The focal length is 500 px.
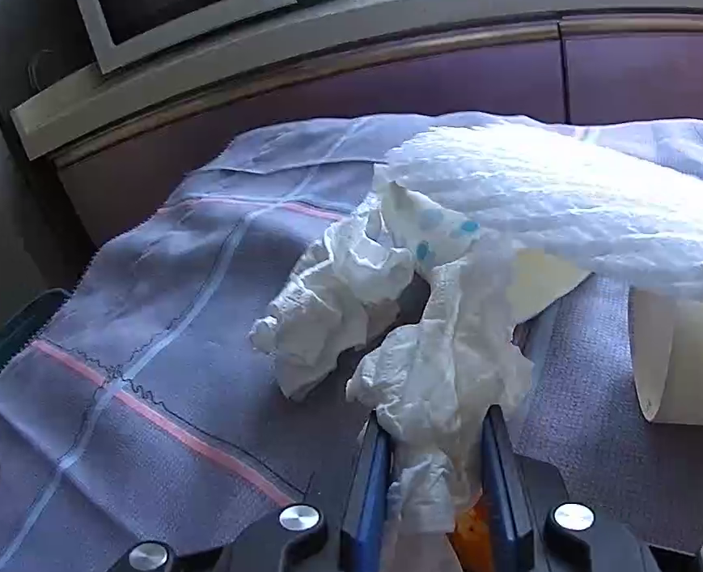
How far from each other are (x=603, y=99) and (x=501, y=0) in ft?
0.600

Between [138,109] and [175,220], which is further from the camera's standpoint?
[138,109]

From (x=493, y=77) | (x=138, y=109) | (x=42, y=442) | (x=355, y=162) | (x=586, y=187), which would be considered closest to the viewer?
(x=586, y=187)

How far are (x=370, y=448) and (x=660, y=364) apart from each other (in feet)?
0.276

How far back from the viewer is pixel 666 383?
0.111 metres

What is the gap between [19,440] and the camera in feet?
0.697

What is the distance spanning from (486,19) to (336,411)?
51.0cm

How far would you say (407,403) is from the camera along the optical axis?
0.111 meters

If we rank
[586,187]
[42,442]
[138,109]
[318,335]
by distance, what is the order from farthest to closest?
[138,109] > [42,442] > [318,335] > [586,187]

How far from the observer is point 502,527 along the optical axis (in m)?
0.075

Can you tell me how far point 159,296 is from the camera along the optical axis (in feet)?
0.895

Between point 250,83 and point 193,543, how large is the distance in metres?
0.538

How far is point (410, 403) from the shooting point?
110 millimetres

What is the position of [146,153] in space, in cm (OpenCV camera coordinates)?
(-28.6, -18.0, 62.5)

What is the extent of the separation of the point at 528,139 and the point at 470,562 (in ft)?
0.439

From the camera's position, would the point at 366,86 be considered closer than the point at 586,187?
No

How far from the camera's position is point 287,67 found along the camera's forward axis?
55.5cm

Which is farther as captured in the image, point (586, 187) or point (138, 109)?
point (138, 109)

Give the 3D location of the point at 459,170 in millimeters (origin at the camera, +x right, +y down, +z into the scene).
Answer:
(33, -36, 149)

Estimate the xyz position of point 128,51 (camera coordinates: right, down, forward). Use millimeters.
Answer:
(-397, -396, 724)

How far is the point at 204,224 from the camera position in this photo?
0.312 meters

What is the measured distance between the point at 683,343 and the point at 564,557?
7.3 cm

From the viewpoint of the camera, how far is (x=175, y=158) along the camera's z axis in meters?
0.628
